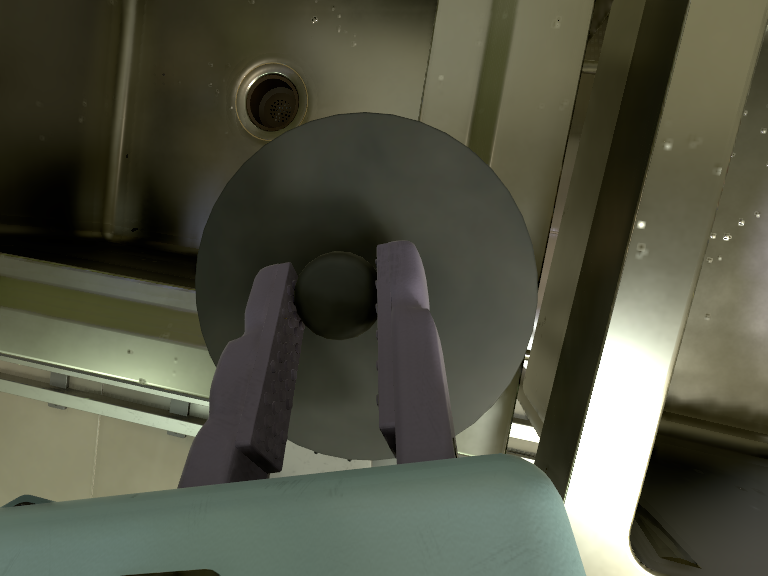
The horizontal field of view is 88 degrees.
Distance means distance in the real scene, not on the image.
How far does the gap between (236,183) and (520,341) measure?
0.111 meters

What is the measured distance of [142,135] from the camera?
0.625 metres

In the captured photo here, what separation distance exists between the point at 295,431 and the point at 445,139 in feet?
0.369

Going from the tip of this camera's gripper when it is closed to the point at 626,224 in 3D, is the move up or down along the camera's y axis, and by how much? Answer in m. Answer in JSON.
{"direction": "up", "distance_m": 0.027}

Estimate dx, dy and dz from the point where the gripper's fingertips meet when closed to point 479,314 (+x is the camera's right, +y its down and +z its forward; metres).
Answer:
(0.032, 0.015, 0.010)

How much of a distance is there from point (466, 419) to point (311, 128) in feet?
0.365

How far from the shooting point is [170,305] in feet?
1.118

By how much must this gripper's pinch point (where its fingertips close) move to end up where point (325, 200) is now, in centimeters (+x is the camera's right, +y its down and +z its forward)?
(-1.8, -2.2, 1.4)

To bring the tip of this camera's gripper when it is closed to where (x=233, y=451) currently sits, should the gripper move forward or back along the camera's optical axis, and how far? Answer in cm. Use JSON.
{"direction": "back", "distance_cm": 4.0}

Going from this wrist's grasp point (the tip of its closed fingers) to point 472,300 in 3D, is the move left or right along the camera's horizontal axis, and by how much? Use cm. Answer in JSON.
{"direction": "right", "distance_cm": 3.0}

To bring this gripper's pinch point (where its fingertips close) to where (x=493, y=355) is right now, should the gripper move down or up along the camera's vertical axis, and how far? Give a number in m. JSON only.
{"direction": "down", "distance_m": 0.029}

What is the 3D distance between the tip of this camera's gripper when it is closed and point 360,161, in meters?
0.038

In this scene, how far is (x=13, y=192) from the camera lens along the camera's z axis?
1.632 ft

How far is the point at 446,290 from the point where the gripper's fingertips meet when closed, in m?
0.025

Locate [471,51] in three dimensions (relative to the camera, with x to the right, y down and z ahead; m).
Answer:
(0.065, -0.175, 0.294)

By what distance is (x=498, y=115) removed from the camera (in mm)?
281

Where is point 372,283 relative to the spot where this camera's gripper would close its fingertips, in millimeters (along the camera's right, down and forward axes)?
(-2, 6, -11)

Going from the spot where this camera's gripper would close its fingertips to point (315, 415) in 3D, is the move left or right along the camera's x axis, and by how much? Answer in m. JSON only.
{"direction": "left", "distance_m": 0.023}

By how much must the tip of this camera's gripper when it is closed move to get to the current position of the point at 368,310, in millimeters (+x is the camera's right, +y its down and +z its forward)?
(-3, 13, -11)

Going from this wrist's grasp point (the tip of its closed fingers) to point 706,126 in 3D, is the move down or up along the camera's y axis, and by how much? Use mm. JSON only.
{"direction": "up", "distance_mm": 73}
